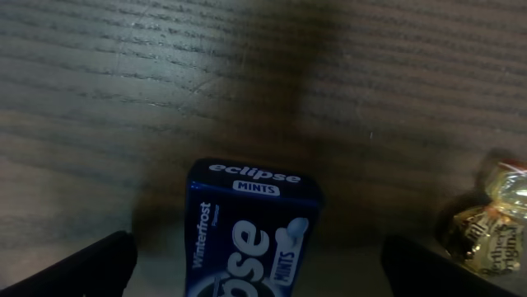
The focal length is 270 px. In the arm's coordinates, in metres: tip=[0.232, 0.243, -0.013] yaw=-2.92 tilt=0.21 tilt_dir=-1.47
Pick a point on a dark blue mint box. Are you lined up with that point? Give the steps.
Dark blue mint box: pixel (246, 239)
Where the gripper would land: (262, 234)
Gap right in the picture ~ -0.006 m
Gap up in the picture ~ 0.012 m
Picture right, in the arm's axes = (cos(yaw), sin(yaw)) = (cos(-2.92), sin(-2.92)) = (-0.976, -0.220)
Picture up, in the arm's axes = (-sin(yaw), cos(yaw)) = (0.220, -0.976)
Move = gap right * picture right + gap up * picture up = -0.006 * (-0.976, -0.220) + 0.012 * (0.220, -0.976) = (0.008, -0.010) m
Target = tip + move = (0.232, 0.243) + (0.008, -0.010) = (0.240, 0.233) m
Length of the move = sqrt(0.008**2 + (-0.010)**2) = 0.013 m
Lined up (within 0.02 m)? 0.013 < 0.02, so yes
